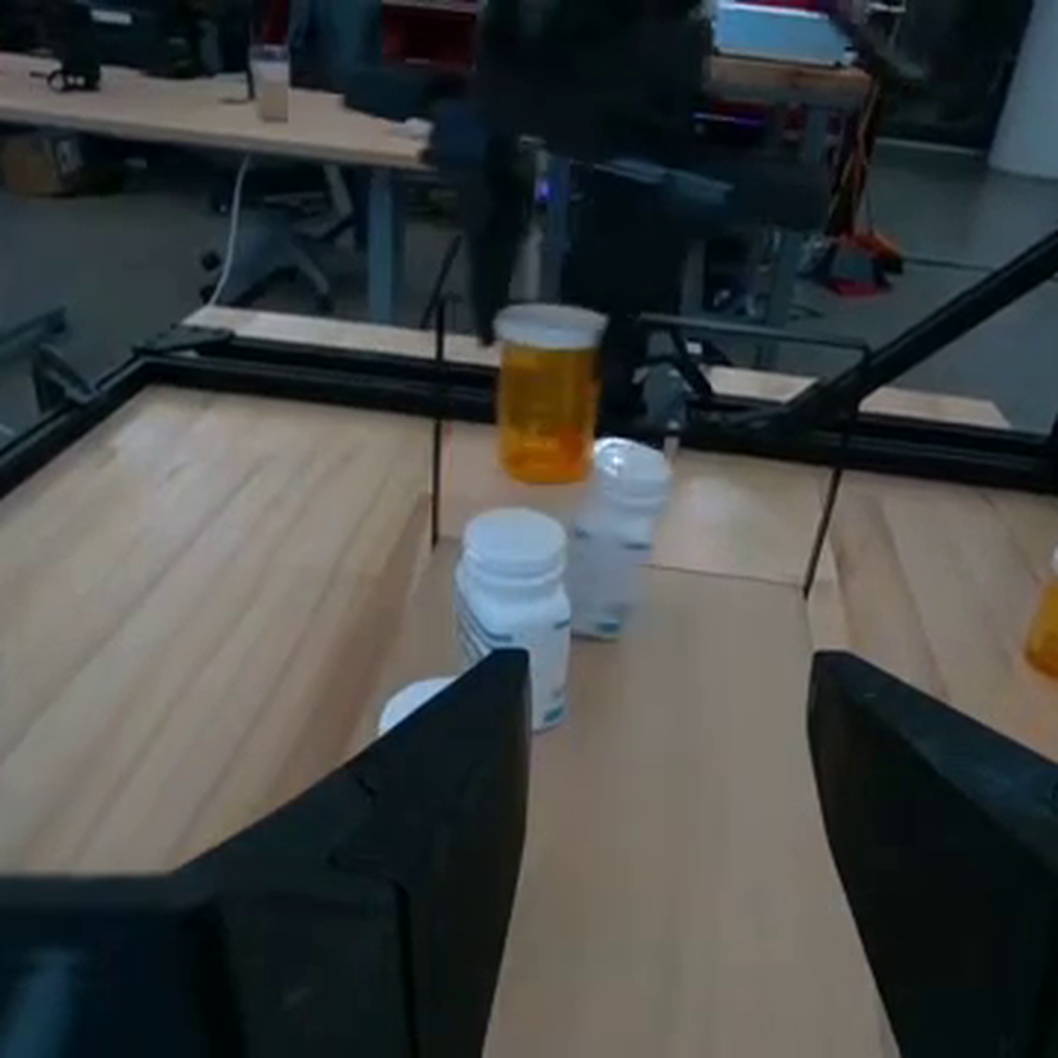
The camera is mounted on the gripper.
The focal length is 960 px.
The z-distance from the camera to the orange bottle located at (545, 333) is 37.5 centimeters.
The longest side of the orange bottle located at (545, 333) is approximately 7.6 centimeters.
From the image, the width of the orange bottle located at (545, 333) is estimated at 4.2 centimeters.
